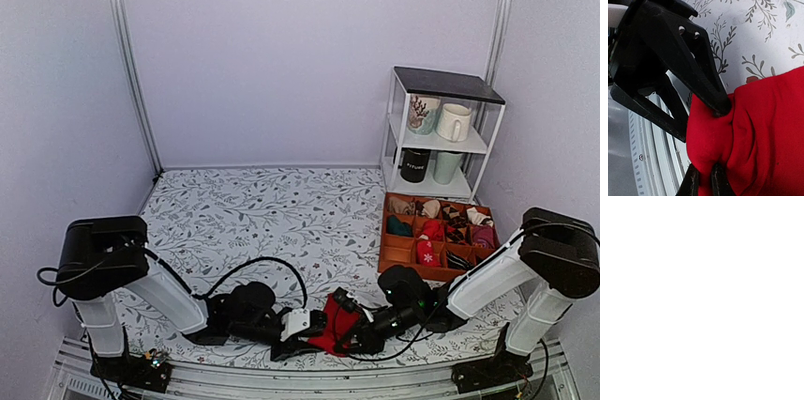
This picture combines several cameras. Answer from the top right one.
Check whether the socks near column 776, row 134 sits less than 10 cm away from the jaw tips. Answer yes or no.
Yes

